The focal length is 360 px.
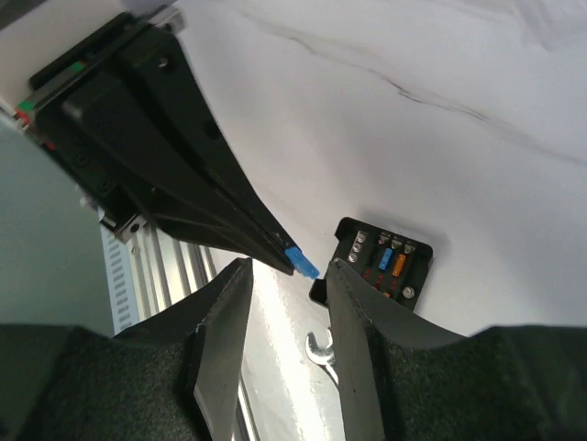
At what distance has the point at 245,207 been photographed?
0.172 m

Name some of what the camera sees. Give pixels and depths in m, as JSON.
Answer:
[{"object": "blue fuse", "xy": [303, 262], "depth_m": 0.179}]

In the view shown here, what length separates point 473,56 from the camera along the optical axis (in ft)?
1.212

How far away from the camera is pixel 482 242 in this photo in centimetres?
31.7

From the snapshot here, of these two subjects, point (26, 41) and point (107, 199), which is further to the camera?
point (107, 199)

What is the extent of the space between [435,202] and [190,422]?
32.0cm

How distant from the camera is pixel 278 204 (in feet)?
1.340

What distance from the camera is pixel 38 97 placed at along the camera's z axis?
0.411ft

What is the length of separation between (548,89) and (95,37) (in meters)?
0.372

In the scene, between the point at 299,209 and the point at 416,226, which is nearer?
the point at 416,226

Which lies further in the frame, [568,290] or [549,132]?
[549,132]

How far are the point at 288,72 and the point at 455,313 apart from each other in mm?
343

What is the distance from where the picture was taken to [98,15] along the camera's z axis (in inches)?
5.41

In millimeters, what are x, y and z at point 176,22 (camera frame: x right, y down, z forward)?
(-52, -88, 156)

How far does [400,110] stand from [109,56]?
0.315 meters

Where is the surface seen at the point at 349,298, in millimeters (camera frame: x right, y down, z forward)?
(15, 20, 98)

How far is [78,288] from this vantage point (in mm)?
492

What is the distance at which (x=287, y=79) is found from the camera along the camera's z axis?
0.457 metres
